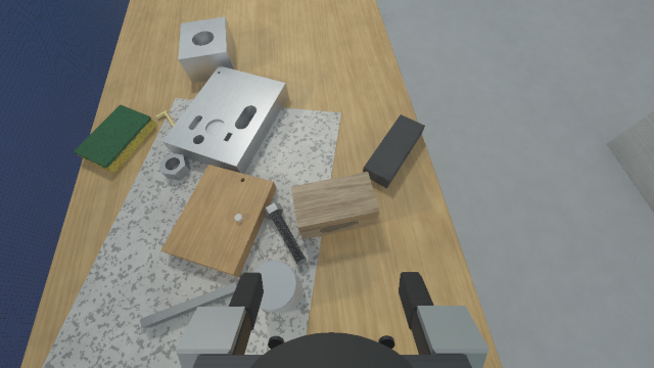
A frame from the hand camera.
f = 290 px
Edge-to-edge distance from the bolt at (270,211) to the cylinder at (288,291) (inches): 0.4
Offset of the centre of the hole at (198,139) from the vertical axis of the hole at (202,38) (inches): 8.9
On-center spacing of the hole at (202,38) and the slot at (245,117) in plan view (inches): 8.1
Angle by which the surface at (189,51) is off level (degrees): 0
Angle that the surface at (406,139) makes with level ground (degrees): 0
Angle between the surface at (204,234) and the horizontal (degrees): 0
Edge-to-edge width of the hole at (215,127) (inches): 1.3
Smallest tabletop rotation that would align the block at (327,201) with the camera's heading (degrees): 83
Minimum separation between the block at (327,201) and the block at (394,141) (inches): 0.7
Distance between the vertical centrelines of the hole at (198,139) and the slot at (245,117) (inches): 3.4
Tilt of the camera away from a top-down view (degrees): 27
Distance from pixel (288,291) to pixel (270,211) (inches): 5.1
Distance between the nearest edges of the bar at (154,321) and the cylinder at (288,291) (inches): 1.1
